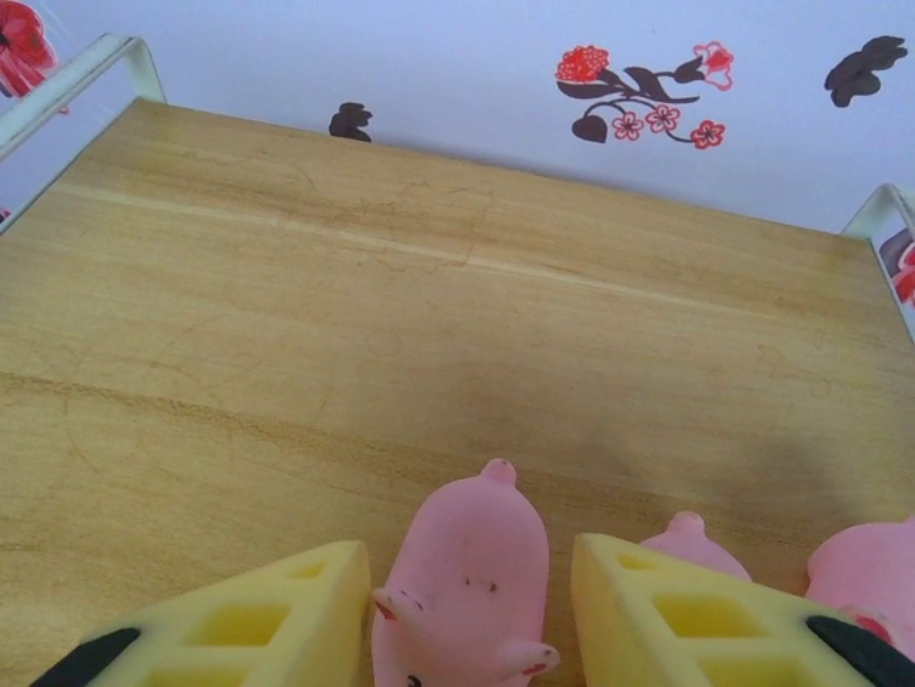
Measure the gap from the fingertips to the pink pig toy at (462, 600). Tell me briefly.
0.7 cm in a straight line.
